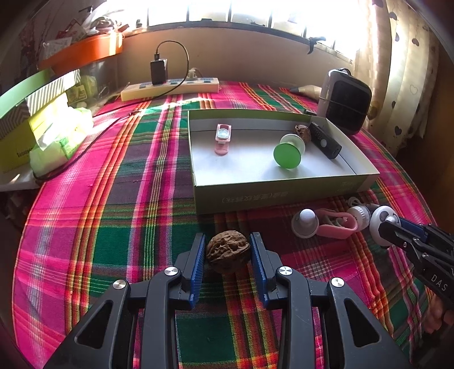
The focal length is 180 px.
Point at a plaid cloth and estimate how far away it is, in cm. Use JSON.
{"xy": [119, 215], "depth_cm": 14.2}
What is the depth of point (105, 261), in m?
0.112
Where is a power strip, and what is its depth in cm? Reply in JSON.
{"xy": [201, 85], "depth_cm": 35.7}
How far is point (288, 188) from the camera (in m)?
0.144
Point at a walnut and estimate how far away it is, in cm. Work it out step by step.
Pixel: (229, 249)
Edges: (209, 264), (246, 239)
Size in the image = sqrt((246 - 209)^2 + (264 - 239)^2) = 45 px
Physical size ≈ 2.8 cm
Depth = focal length * physical size / size in the image = 180 * 2.8 / 45 = 11.2 cm
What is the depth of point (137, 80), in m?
0.459
